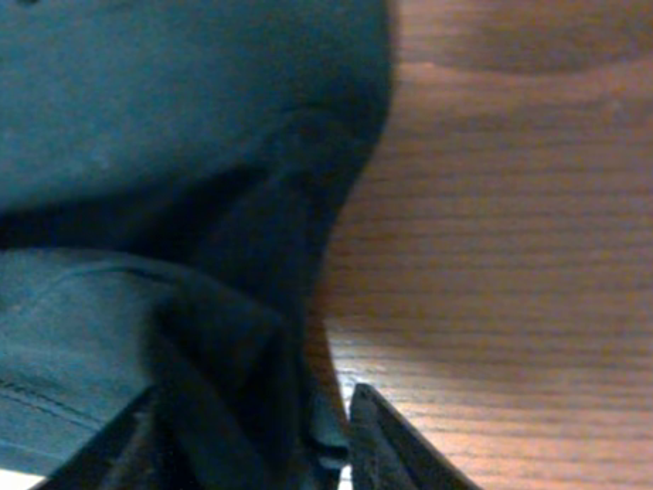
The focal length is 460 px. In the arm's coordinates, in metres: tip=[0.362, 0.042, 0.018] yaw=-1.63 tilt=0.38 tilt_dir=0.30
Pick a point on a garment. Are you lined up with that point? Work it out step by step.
Garment: pixel (88, 156)
Going straight down, the gripper lands at: (258, 421)
Error right in the image ≈ -0.050 m
Error up in the image ≈ 0.058 m
Image right, in the arm's axes = (cos(yaw), sin(yaw)) = (cos(-1.63), sin(-1.63)) = (-0.059, -0.998)
Image up, in the arm's axes = (-sin(yaw), cos(yaw)) = (0.998, -0.059)
Move = error right * image right + error up * image up = -0.050 * (-0.059, -0.998) + 0.058 * (0.998, -0.059) = (0.061, 0.046) m
Target = tip + move = (0.362, 0.042) + (0.061, 0.046) = (0.423, 0.088) m
Distance to move = sqrt(0.061^2 + 0.046^2) = 0.076 m
Lined up (within 0.02 m)? 0.076 >= 0.02, so no
